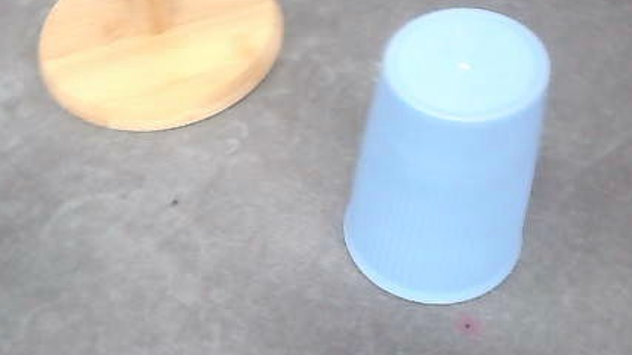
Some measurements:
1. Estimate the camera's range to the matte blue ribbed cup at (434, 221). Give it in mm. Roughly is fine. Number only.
266
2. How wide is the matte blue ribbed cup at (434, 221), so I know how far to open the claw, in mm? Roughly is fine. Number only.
67
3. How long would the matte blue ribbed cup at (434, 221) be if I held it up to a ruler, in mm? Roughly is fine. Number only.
125
